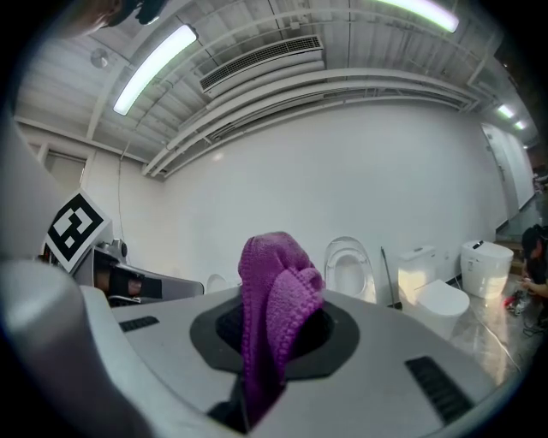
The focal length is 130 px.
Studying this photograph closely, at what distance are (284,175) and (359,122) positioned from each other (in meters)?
1.224

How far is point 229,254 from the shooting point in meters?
1.643

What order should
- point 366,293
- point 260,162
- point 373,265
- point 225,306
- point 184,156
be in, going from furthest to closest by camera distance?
point 184,156
point 260,162
point 373,265
point 366,293
point 225,306

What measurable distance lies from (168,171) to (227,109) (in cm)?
192.6

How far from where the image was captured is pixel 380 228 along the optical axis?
115.6 centimetres

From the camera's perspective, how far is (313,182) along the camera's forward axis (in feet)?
4.623

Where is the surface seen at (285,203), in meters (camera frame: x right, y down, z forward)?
(0.106, -0.167, 1.487)

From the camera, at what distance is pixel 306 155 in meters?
1.452

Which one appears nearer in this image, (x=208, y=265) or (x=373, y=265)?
(x=373, y=265)

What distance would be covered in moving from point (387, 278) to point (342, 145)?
1613mm

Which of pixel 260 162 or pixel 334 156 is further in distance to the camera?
pixel 260 162

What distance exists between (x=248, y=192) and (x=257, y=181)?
0.591 ft

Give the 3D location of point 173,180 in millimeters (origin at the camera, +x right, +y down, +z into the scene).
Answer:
(-2116, -754, 2202)

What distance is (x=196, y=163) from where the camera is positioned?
2.013 meters

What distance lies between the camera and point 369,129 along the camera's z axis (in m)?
1.233

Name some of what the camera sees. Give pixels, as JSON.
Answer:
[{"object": "cloth", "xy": [270, 308]}]

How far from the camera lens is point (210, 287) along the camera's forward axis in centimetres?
116.6

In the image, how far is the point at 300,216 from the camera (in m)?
1.428
